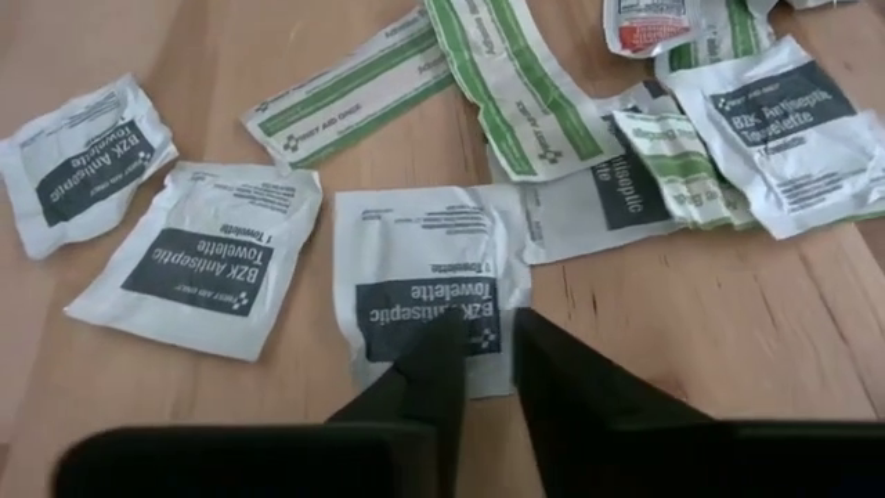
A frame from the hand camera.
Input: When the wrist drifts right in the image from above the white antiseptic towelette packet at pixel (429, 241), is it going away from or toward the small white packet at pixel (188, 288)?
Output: Away from
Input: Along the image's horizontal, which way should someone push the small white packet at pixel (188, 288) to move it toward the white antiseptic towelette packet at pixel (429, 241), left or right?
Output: Right
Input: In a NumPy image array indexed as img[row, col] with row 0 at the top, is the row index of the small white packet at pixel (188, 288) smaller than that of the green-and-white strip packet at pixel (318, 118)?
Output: No
